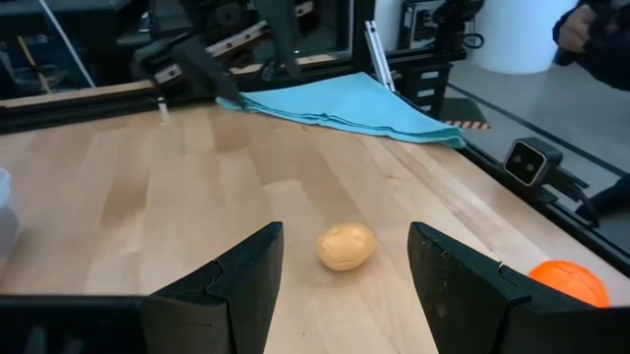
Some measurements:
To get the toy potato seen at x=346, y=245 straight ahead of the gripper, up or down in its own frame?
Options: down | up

down

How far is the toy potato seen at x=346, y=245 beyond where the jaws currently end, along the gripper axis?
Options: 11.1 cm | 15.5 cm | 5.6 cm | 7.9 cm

15.5 cm

